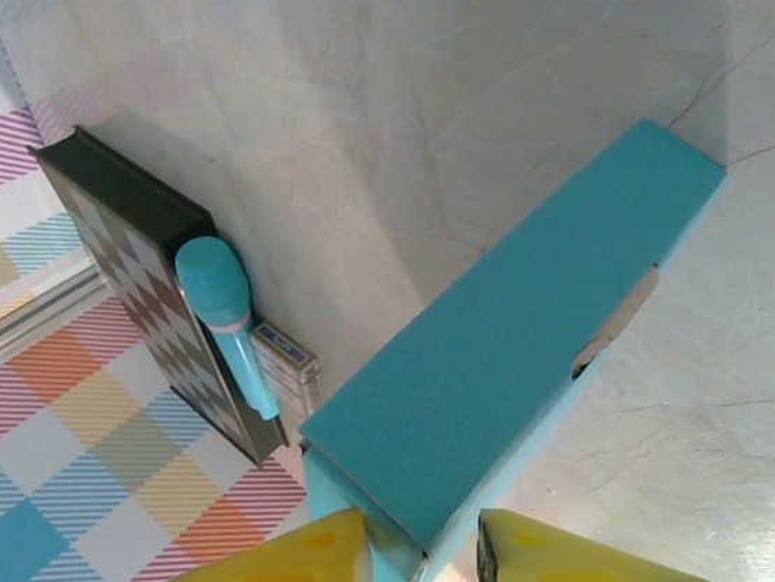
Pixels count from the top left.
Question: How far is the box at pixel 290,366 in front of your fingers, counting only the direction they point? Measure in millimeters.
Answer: 296 mm

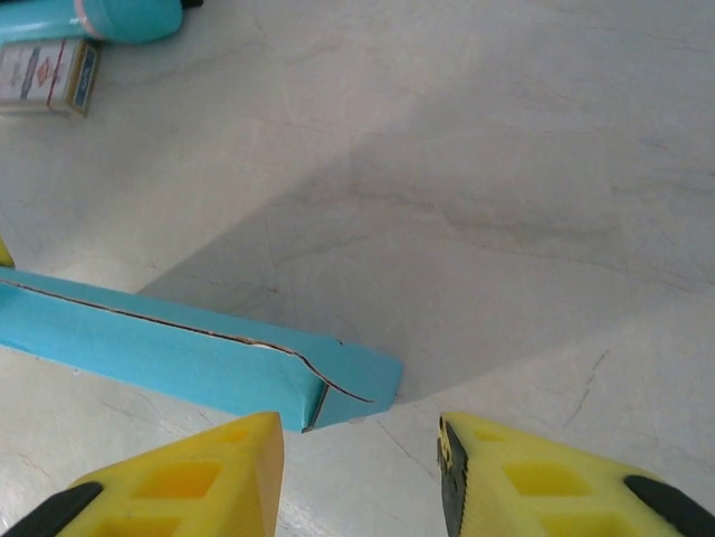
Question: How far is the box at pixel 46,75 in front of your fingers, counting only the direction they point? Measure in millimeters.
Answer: 312 mm

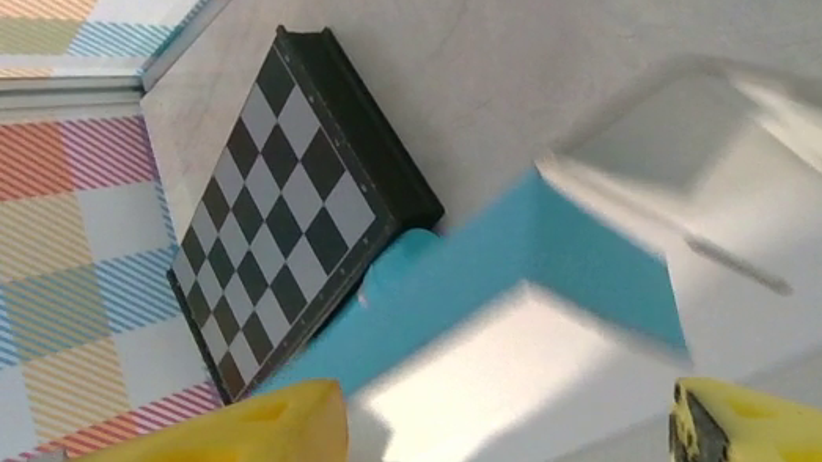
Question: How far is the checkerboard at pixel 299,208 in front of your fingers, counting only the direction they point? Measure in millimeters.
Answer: 338 mm

